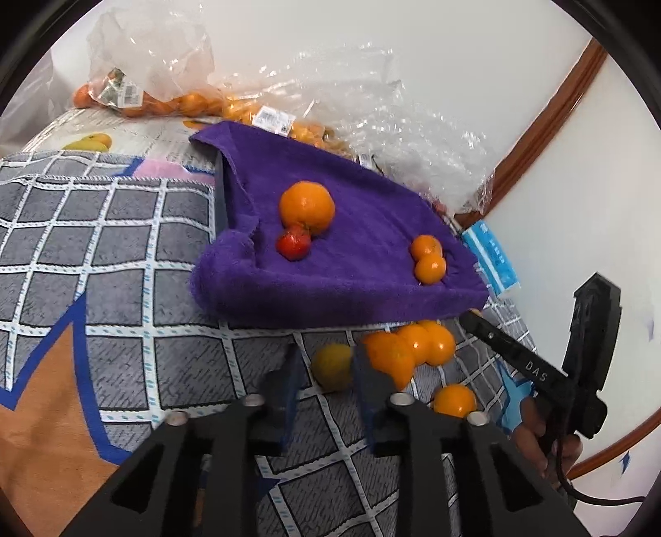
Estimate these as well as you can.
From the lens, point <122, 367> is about 3 inches away.
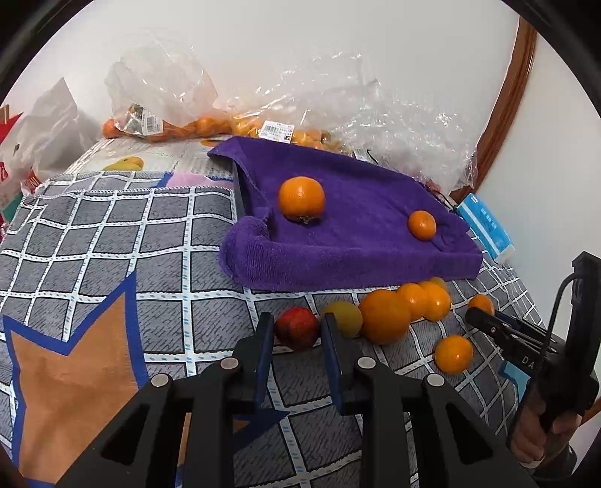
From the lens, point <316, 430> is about 4 inches away.
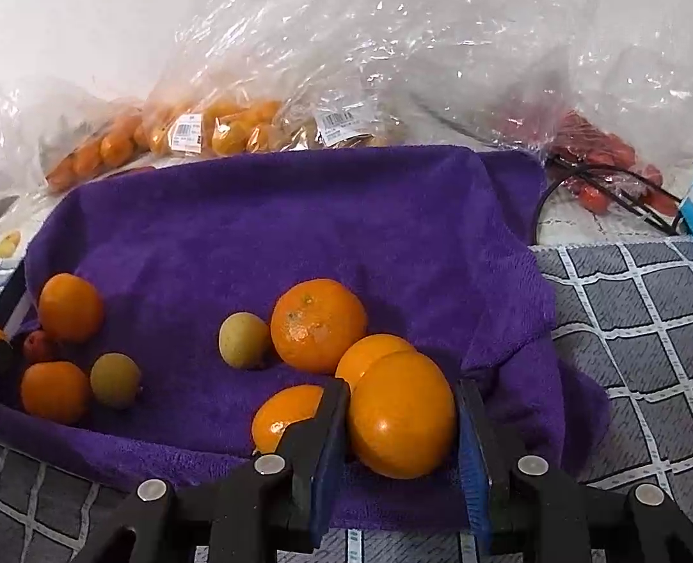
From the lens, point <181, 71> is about 13 inches away.
